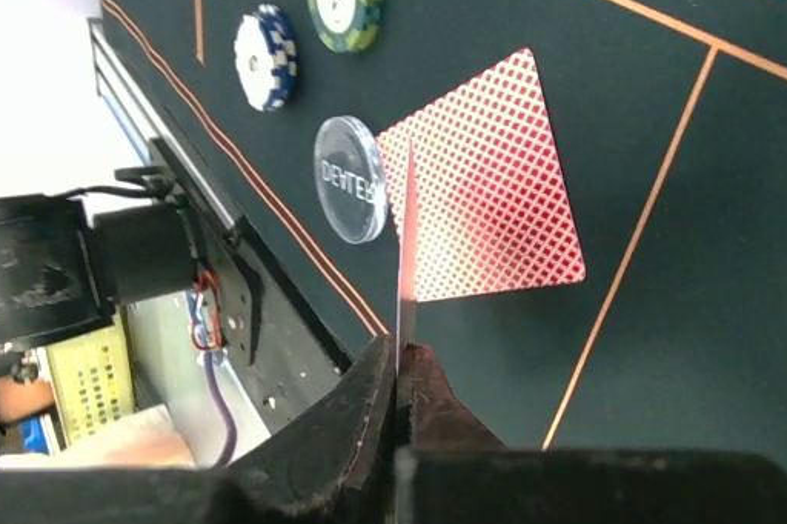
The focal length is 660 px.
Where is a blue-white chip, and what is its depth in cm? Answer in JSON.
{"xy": [265, 37], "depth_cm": 27.4}
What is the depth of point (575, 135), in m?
0.165
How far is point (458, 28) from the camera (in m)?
0.192
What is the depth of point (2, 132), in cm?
64.1
